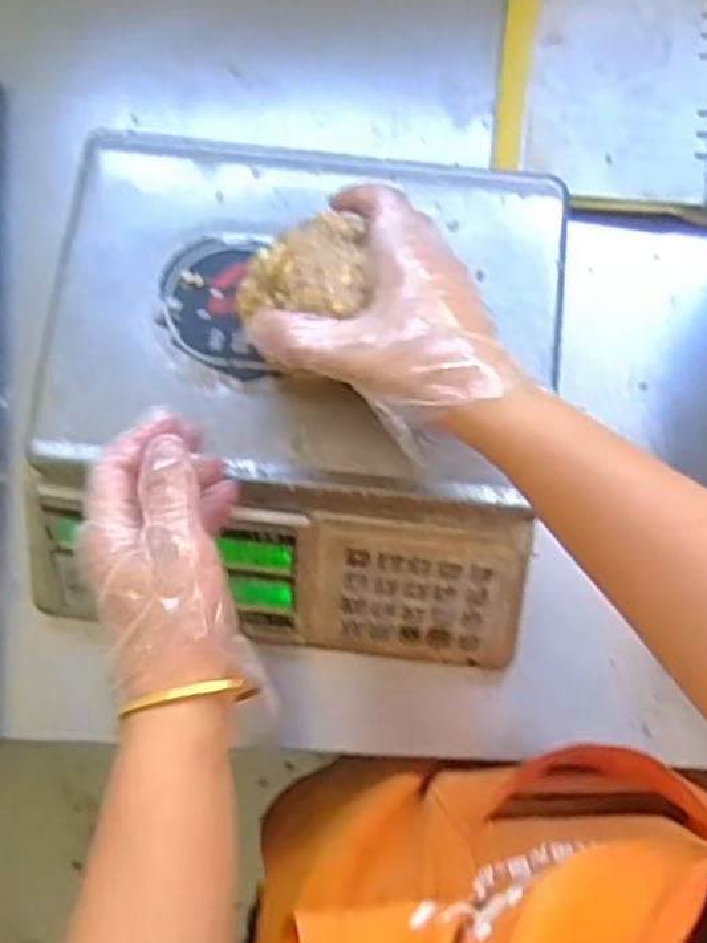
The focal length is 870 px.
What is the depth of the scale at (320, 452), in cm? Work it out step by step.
Endpoints: (47, 313), (559, 374)
True size ≈ 35.1 cm
Size in the image = √((559 - 47)² + (374 - 313)²) = 516 px
Depth = focal length × true size / size in the image = 870 × 35.1 / 516 = 59.2 cm
